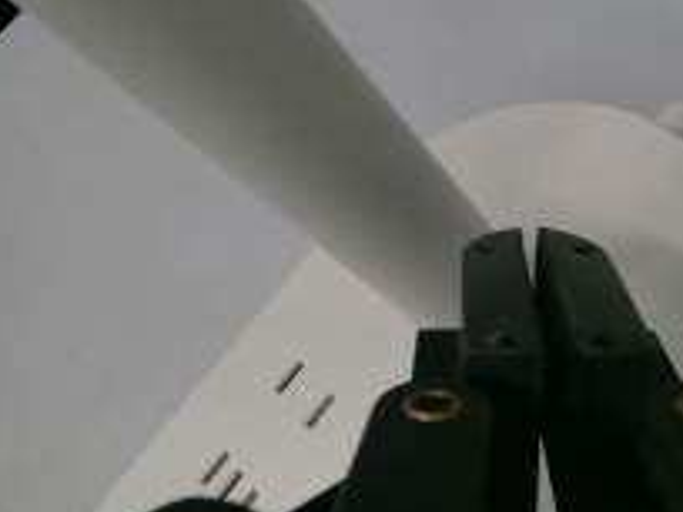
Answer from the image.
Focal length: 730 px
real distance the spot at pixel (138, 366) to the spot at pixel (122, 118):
12.8 centimetres
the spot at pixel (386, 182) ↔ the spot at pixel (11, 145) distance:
31.7 centimetres
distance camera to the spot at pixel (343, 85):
9.0 centimetres
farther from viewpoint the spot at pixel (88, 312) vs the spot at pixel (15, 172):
The spot at pixel (15, 172)
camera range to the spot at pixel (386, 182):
10.0 centimetres
